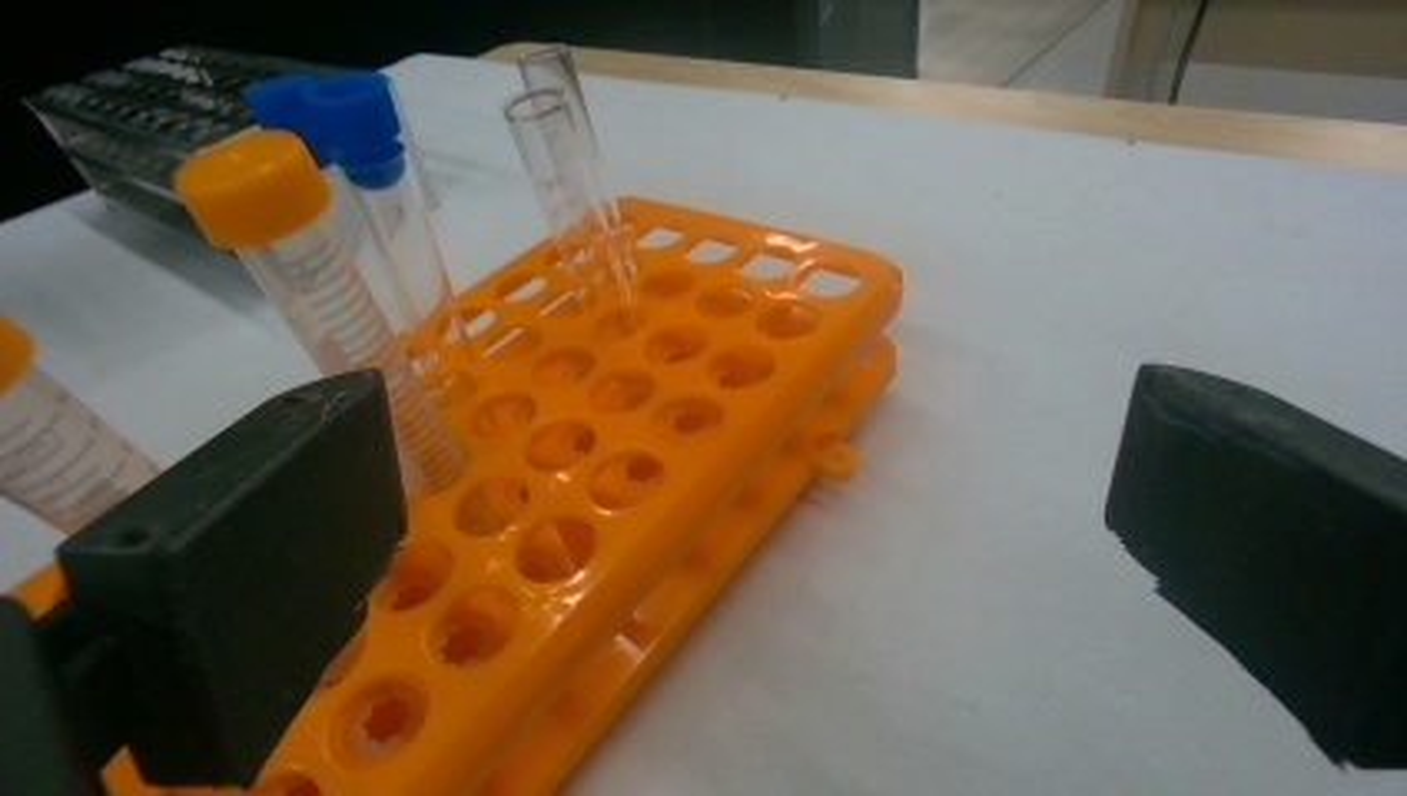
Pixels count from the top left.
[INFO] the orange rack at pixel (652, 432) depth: 18 centimetres
